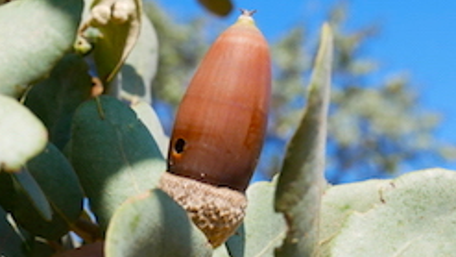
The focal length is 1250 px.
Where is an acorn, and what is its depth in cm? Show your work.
Location: (220, 130)
Endpoints: (202, 230), (246, 12)
Size in pixels = √((246 − 202)² + (230 − 12)²) = 222 px
Actual size ≈ 3.7 cm
Depth = focal length × actual size ÷ size in pixels = 1250 × 3.7 ÷ 222 = 20.8 cm
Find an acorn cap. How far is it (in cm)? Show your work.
Location: (207, 206)
Endpoints: (163, 176), (239, 226)
Size in pixels = √((239 − 163)² + (226 − 176)²) = 91 px
Actual size ≈ 1.5 cm
Depth = focal length × actual size ÷ size in pixels = 1250 × 1.5 ÷ 91 = 20.6 cm
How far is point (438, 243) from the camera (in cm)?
20.5
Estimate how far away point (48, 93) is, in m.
0.235
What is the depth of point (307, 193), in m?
0.180
